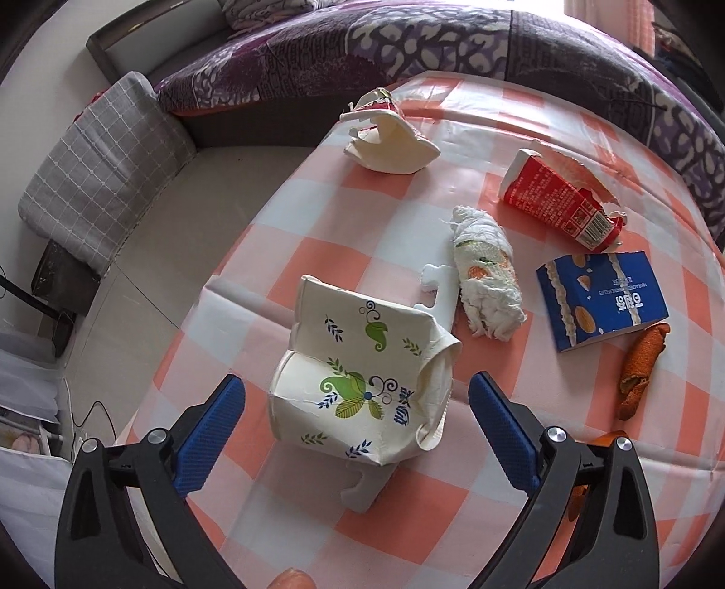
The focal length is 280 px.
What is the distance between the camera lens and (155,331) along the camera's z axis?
55.7cm

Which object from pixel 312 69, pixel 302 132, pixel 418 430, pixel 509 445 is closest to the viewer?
pixel 509 445

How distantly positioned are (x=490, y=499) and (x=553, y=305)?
0.120m

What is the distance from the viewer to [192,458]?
0.063 meters

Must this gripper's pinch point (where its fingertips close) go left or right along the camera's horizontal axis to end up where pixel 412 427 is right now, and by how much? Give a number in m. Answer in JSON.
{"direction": "right", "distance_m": 0.023}

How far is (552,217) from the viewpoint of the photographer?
0.491ft

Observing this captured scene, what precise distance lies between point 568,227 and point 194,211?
0.888 m

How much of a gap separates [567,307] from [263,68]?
2.379 feet

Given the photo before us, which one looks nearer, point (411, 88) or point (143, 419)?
point (143, 419)

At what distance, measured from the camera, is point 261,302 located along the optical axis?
0.190m

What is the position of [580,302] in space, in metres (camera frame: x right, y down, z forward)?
(0.131, 0.002, 0.125)

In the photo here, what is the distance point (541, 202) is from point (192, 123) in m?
1.146

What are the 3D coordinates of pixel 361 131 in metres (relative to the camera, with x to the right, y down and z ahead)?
(0.004, -0.143, 0.207)

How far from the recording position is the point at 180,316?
554mm

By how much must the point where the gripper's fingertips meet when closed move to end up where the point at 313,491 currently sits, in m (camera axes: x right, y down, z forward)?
(-0.025, 0.075, 0.002)

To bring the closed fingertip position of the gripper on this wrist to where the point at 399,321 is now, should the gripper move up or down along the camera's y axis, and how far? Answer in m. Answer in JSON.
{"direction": "up", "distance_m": 0.026}

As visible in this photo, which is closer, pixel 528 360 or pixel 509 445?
pixel 509 445

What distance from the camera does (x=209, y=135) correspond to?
0.815 m

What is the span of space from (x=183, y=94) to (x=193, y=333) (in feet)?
3.075

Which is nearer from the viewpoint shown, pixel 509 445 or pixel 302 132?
pixel 509 445

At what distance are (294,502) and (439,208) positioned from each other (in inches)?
8.68

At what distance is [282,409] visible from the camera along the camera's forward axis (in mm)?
118

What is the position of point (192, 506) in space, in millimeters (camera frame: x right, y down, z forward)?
(-121, 152, 136)

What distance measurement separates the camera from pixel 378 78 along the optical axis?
0.394 meters

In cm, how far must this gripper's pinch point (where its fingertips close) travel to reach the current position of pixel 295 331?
3.7

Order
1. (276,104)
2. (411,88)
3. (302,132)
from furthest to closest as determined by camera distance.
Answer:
(302,132)
(276,104)
(411,88)

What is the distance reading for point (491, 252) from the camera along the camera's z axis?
0.139 metres
